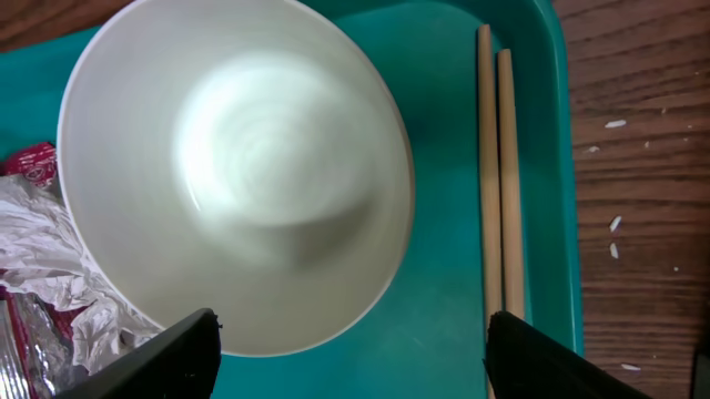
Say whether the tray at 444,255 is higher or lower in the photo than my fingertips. Higher.
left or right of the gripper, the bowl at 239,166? Left.
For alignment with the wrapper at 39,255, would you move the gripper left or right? Left.
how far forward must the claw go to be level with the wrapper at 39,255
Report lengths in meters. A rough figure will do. 0.04m.
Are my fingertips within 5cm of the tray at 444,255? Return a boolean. False
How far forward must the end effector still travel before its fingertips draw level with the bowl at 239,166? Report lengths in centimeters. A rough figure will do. 7cm.
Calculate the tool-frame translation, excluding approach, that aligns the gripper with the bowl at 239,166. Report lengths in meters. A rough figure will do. Left 0.05m, up 0.02m.
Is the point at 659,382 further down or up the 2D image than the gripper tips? Down.
